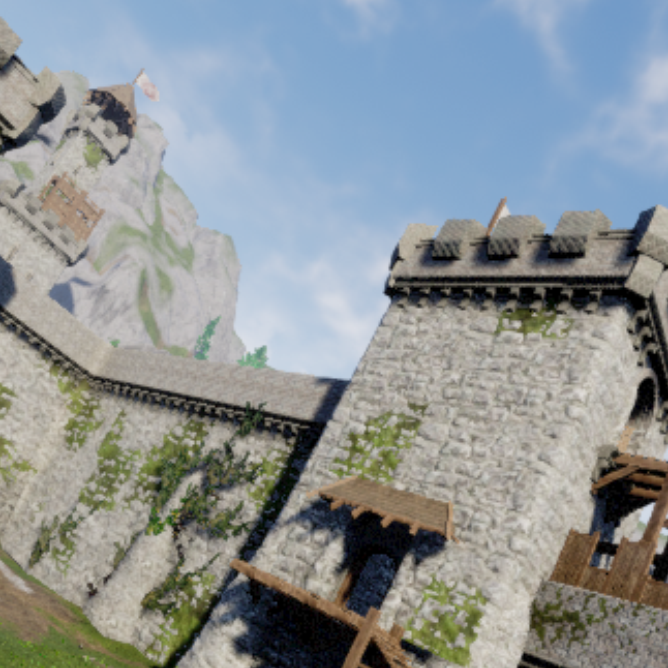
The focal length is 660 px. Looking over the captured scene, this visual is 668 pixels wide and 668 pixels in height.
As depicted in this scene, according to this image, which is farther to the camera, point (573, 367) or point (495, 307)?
point (495, 307)

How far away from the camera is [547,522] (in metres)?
21.9

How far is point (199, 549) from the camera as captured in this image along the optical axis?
103 feet

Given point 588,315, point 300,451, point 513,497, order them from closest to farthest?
point 513,497, point 588,315, point 300,451

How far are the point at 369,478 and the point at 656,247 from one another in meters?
12.6

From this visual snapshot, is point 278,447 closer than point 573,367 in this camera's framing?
No

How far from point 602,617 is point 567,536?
367 cm

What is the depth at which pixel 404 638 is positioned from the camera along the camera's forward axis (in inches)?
809

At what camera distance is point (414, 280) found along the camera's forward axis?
99.7ft

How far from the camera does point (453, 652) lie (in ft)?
64.1

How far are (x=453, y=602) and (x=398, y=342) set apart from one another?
1185 cm

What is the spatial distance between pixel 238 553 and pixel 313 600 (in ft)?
30.2

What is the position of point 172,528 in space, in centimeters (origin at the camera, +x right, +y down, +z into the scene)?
(-846, 1028, 3273)

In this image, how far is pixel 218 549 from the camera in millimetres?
30789

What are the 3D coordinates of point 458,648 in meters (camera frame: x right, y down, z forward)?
(3.82, 9.75, 19.56)

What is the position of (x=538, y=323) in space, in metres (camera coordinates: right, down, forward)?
(7.42, -0.07, 26.07)

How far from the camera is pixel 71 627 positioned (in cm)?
2728

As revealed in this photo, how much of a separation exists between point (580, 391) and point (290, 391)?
15.3 meters

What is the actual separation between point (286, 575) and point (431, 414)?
834 centimetres

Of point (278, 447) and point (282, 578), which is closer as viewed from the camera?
point (282, 578)

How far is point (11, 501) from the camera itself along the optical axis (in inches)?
1643

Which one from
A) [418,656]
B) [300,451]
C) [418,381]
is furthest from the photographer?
[300,451]

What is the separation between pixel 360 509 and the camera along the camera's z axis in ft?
77.5
